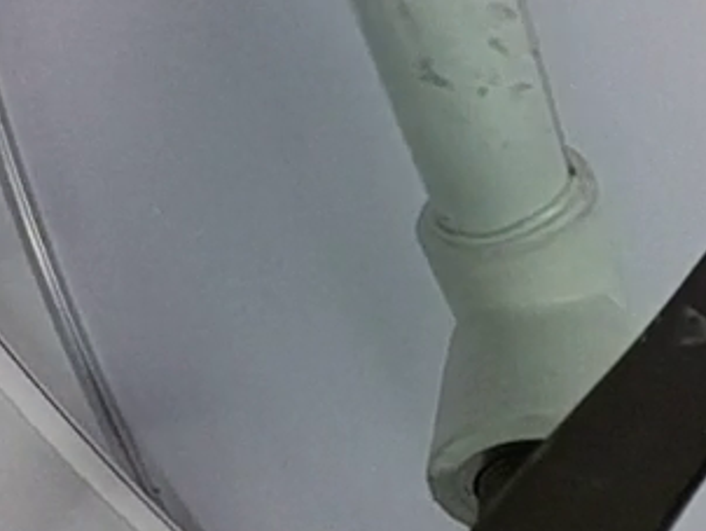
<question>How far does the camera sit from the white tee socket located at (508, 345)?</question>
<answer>13.0 cm</answer>
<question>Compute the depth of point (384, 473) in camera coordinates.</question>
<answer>60.8 cm</answer>
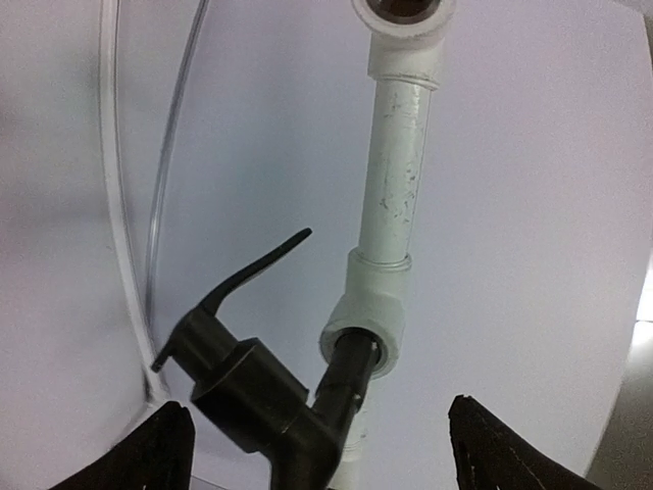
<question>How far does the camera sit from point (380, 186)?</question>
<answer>16.0 cm</answer>
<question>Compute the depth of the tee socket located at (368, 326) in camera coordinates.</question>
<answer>15.9 cm</answer>
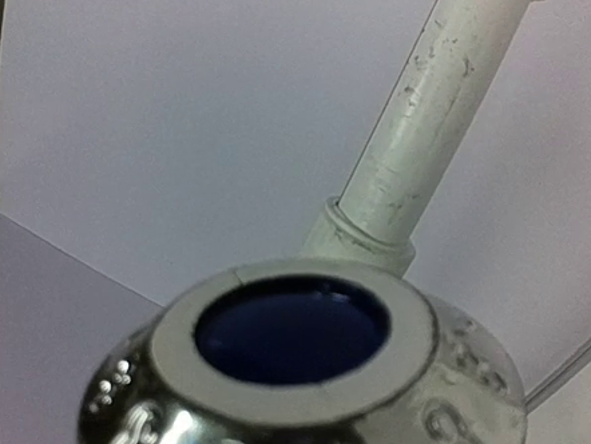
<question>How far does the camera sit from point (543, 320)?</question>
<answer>54.2 cm</answer>
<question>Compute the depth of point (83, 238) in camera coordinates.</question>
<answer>69.6 cm</answer>
